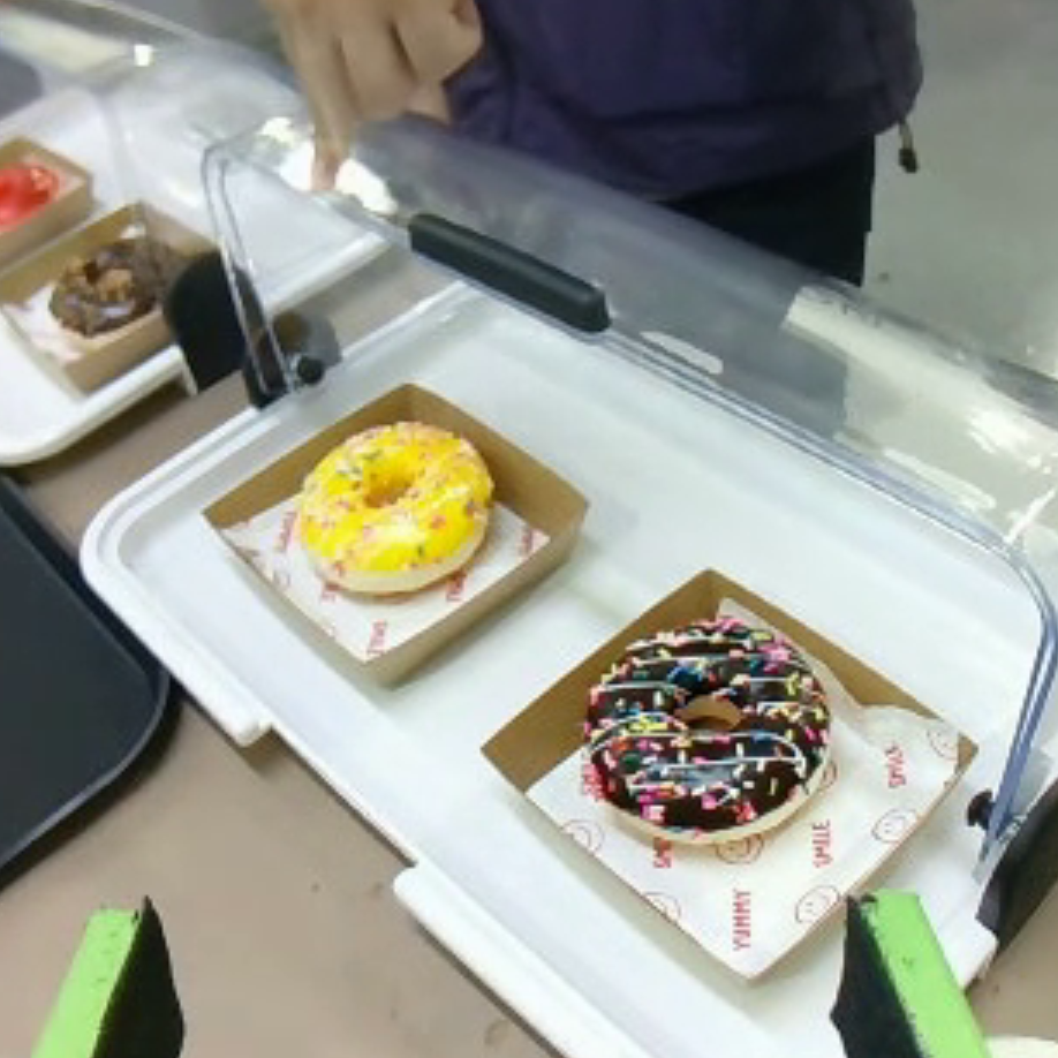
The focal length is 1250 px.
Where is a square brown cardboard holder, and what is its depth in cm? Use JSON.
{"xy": [534, 492], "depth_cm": 58.2}
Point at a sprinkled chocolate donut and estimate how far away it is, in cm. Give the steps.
Location: (710, 717)
Endpoints: (589, 729), (828, 729)
Span in pixels = 828 − 589 = 239 px
Physical span ≈ 8.9 cm
Depth = focal length × physical span ÷ span in pixels = 1250 × 8.9 ÷ 239 = 46.5 cm
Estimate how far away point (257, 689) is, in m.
0.536
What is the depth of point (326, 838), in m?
0.489
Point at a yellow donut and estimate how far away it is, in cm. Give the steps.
Location: (395, 509)
Endpoints: (310, 552), (483, 465)
Span in pixels = √((483 − 310)² + (552 − 465)²) = 194 px
Physical span ≈ 8.9 cm
Depth = focal length × physical span ÷ span in pixels = 1250 × 8.9 ÷ 194 = 57.3 cm
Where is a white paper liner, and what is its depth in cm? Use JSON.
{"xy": [748, 897], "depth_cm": 43.2}
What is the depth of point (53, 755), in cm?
52.9
